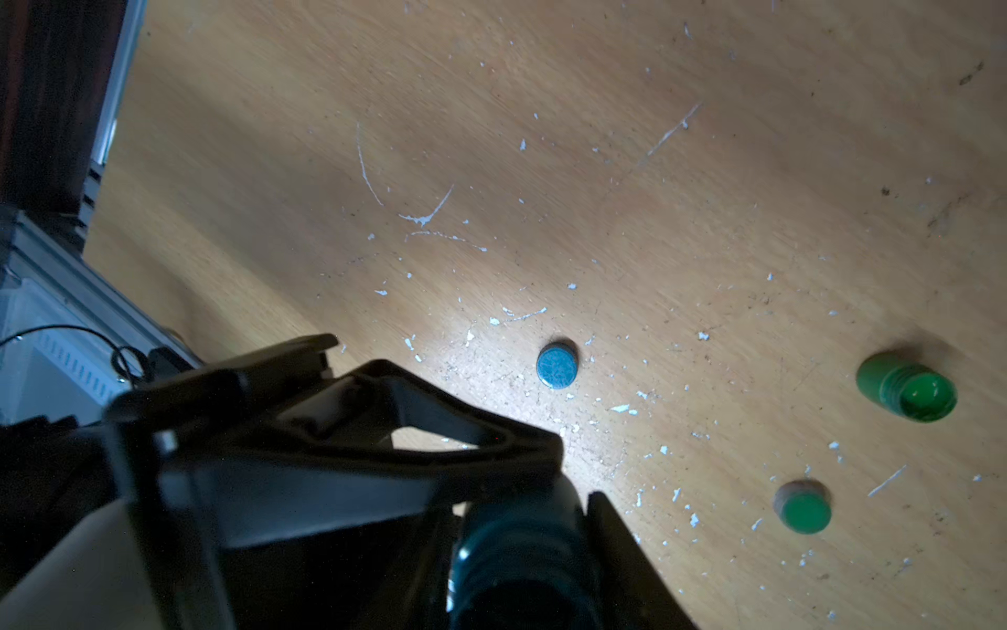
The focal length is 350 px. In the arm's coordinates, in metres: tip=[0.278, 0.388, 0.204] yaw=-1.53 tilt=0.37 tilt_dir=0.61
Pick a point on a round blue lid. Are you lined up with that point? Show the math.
Round blue lid: pixel (557, 359)
Going straight down, the gripper lands at: (511, 513)
Gap right in the picture: about -0.001 m
Gap up in the picture: about -0.011 m, after correcting for the viewing angle (in raw pixels, the point is above the landing spot)
Picture right, in the arm's axes = (cos(yaw), sin(yaw)) = (cos(-1.53), sin(-1.53)) = (0.041, -0.999)
Picture up, in the arm's axes = (-sin(yaw), cos(yaw)) = (0.999, 0.041)
Move = gap right * picture right + gap up * picture up = -0.001 * (0.041, -0.999) + (-0.011) * (0.999, 0.041) = (-0.011, 0.001) m
New position = tip + move = (0.278, 0.388) + (-0.011, 0.001) = (0.267, 0.389) m
Distance to move = sqrt((-0.011)^2 + 0.001^2) = 0.011 m
Lined up (within 0.02 m)? 0.011 < 0.02, so yes
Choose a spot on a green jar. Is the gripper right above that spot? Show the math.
Green jar: pixel (900, 384)
Going straight down, the gripper lands at: (511, 513)
Gap right in the picture: about 0.209 m
Gap up in the picture: about -0.008 m, after correcting for the viewing angle (in raw pixels, the point is above the landing spot)
Picture right, in the arm's axes = (cos(yaw), sin(yaw)) = (cos(-1.53), sin(-1.53)) = (0.041, -0.999)
Picture up, in the arm's axes = (-sin(yaw), cos(yaw)) = (0.999, 0.041)
Move = gap right * picture right + gap up * picture up = 0.209 * (0.041, -0.999) + (-0.008) * (0.999, 0.041) = (0.001, -0.209) m
New position = tip + move = (0.278, 0.388) + (0.001, -0.209) = (0.279, 0.179) m
Distance to move = sqrt(0.001^2 + (-0.209)^2) = 0.209 m
Lined up (within 0.02 m)? 0.209 >= 0.02, so no
